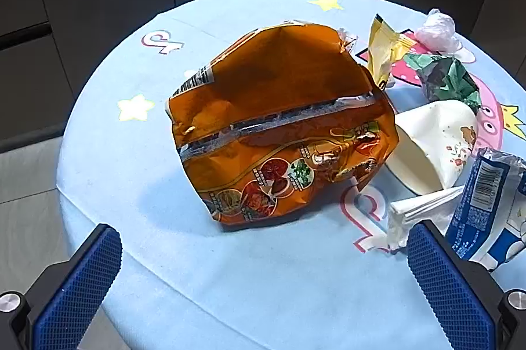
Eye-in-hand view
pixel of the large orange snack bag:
276,123
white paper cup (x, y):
436,143
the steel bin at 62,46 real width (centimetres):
not in view
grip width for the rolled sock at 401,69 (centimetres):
rolled sock not found
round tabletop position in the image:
276,321
